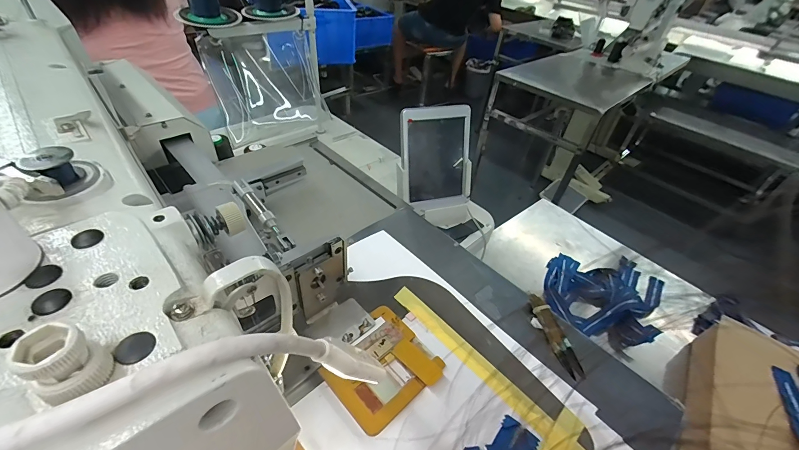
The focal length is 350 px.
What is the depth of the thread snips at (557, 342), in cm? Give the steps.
Edges: (528, 295), (578, 380)
Physical size: about 12.7 cm
Size in the image = sqrt((578 - 528)^2 + (380 - 295)^2) = 99 px
Depth = focal length * physical size / size in the image = 350 * 12.7 / 99 = 44.9 cm
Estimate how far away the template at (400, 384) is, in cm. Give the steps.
Edges: (414, 333), (343, 405)
Physical size: about 11.5 cm
Size in the image = sqrt((414 - 343)^2 + (405 - 333)^2) = 101 px
Depth = focal length * physical size / size in the image = 350 * 11.5 / 101 = 39.9 cm
